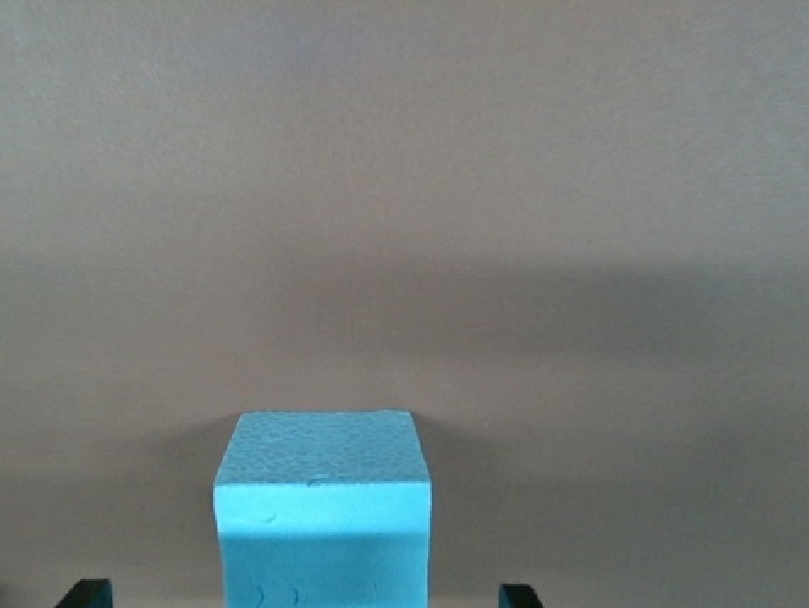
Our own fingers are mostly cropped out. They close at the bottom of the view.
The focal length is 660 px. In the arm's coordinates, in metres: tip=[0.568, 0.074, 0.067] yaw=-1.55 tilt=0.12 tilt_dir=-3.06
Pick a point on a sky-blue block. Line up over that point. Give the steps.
Sky-blue block: at (322, 491)
Spot straight below the gripper: (314, 563)
Error right in the image ≈ 0.002 m
Error up in the image ≈ 0.021 m
Image right, in the arm's axes = (cos(yaw), sin(yaw)) = (cos(-1.55), sin(-1.55)) = (0.021, -1.000)
Image up, in the arm's axes = (-sin(yaw), cos(yaw)) = (1.000, 0.021)
Move = error right · image right + error up · image up = 0.002 · (0.021, -1.000) + 0.021 · (1.000, 0.021) = (0.021, -0.002) m
New position = tip + move = (0.568, 0.074) + (0.021, -0.002) = (0.589, 0.072) m
Length of the move = √(0.021² + (-0.002)²) = 0.021 m
Lined up to begin with (within 0.02 m)? 0.021 ≥ 0.02, so no
